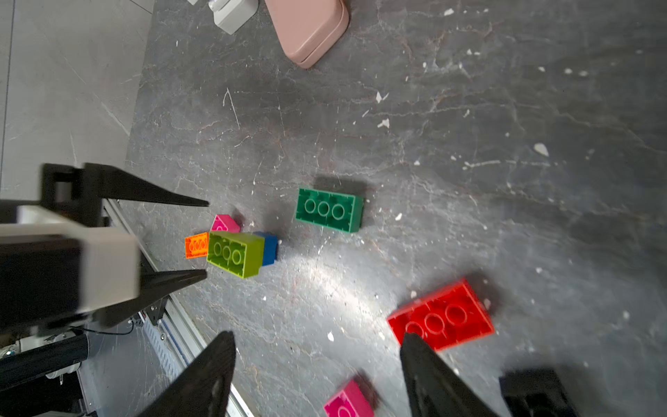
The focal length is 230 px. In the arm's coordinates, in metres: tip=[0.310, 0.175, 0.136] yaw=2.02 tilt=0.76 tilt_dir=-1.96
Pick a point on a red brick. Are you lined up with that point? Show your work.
Red brick: at (443, 319)
Spot straight below the gripper: (403, 281)
Gap right in the image ≈ 0.032 m
Gap up in the image ≈ -0.019 m
Image right, in the arm's axes = (cos(yaw), sin(yaw)) = (cos(2.02), sin(2.02)) = (-0.434, 0.901)
Image up, in the arm's axes = (-sin(yaw), cos(yaw)) = (-0.901, -0.434)
Move = gap right × image right + gap up × image up = 0.032 × (-0.434, 0.901) + (-0.019) × (-0.901, -0.434) = (0.003, 0.037) m
New position = tip + move = (0.310, 0.175) + (0.003, 0.037) = (0.313, 0.212) m
Length of the move = √(0.003² + 0.037²) = 0.037 m
Lined up (within 0.02 m)? 0.037 ≥ 0.02, so no
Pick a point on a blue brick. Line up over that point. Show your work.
Blue brick: at (268, 246)
Spot straight below the gripper: (403, 281)
Gap right in the image ≈ -0.147 m
Gap up in the image ≈ 0.023 m
Image right, in the arm's axes = (cos(yaw), sin(yaw)) = (cos(2.02), sin(2.02)) = (-0.434, 0.901)
Image up, in the arm's axes = (-sin(yaw), cos(yaw)) = (-0.901, -0.434)
Move = gap right × image right + gap up × image up = -0.147 × (-0.434, 0.901) + 0.023 × (-0.901, -0.434) = (0.043, -0.142) m
New position = tip + move = (0.310, 0.175) + (0.043, -0.142) = (0.353, 0.033) m
Length of the move = √(0.043² + (-0.142)²) = 0.148 m
Lined up before moving (within 0.02 m)? 0.148 ≥ 0.02, so no
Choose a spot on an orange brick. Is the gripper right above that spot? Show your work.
Orange brick: at (197, 245)
Spot straight below the gripper: (403, 281)
Gap right in the image ≈ -0.313 m
Gap up in the image ≈ 0.018 m
Image right, in the arm's axes = (cos(yaw), sin(yaw)) = (cos(2.02), sin(2.02)) = (-0.434, 0.901)
Image up, in the arm's axes = (-sin(yaw), cos(yaw)) = (-0.901, -0.434)
Move = gap right × image right + gap up × image up = -0.313 × (-0.434, 0.901) + 0.018 × (-0.901, -0.434) = (0.120, -0.290) m
New position = tip + move = (0.310, 0.175) + (0.120, -0.290) = (0.430, -0.115) m
Length of the move = √(0.120² + (-0.290)²) = 0.314 m
Lined up (within 0.02 m)? 0.314 ≥ 0.02, so no
